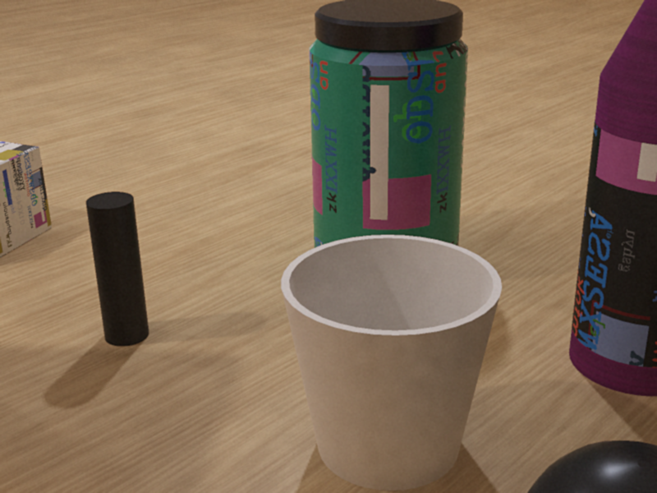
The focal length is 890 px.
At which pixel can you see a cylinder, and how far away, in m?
(118,267), 0.422 m

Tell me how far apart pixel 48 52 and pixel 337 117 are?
0.70 meters

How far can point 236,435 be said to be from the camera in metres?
0.37

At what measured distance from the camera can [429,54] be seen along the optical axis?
0.44 meters

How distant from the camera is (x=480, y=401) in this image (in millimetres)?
392

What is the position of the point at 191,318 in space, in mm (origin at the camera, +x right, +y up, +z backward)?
(-71, -37, -465)

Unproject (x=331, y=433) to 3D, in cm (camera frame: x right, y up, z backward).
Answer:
(0.1, -7.0, -33.6)

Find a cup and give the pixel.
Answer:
[390, 378]

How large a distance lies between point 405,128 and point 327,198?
61 millimetres

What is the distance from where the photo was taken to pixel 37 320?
0.47 meters

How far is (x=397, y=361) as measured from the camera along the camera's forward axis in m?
0.30

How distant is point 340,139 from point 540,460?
19.2 centimetres

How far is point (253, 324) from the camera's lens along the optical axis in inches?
18.00

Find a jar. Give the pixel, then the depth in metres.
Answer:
(388, 119), 0.446 metres

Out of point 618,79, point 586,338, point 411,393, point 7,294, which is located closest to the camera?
point 411,393

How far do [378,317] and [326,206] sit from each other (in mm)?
121

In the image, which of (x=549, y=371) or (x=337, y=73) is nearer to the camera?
(x=549, y=371)

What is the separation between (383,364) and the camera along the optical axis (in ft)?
1.00

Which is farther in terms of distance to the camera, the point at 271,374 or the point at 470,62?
the point at 470,62

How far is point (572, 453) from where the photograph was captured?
26.6 centimetres
